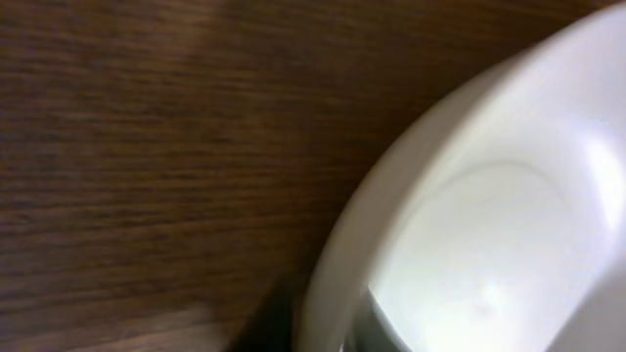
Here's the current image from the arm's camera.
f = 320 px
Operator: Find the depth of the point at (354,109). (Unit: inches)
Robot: 4.0 inches
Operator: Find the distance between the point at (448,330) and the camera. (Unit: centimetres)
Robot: 12.5 centimetres
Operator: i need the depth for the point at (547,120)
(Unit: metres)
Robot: 0.117 metres
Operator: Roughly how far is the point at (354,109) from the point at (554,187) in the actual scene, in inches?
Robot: 3.7 inches
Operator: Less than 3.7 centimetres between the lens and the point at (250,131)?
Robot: no
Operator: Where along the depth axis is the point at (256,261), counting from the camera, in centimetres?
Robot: 9.5 centimetres
